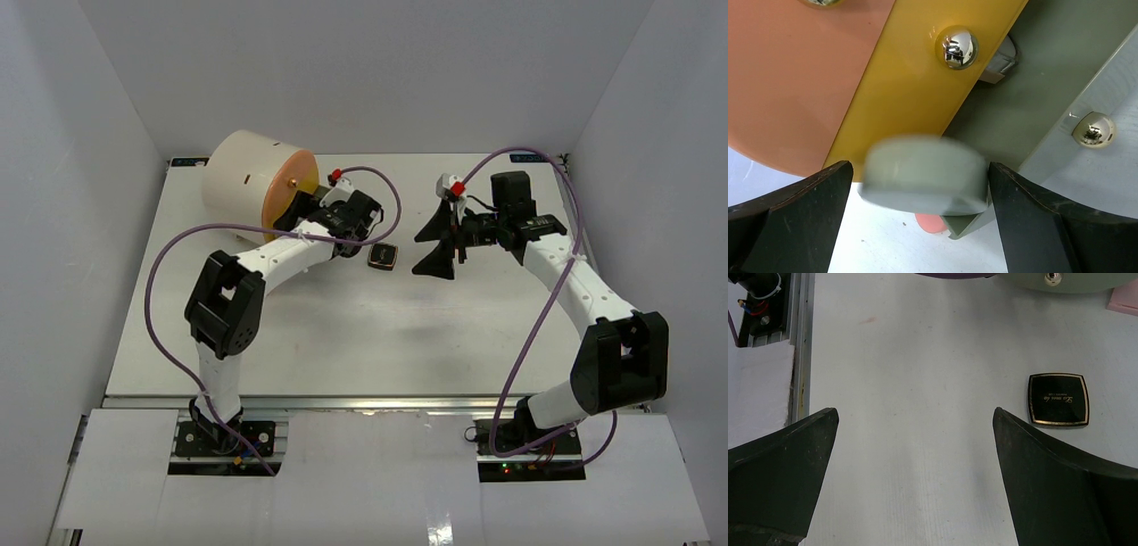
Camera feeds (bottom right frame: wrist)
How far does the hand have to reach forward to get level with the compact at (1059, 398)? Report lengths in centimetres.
11 cm
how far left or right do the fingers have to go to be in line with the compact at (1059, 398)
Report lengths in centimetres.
right 16 cm
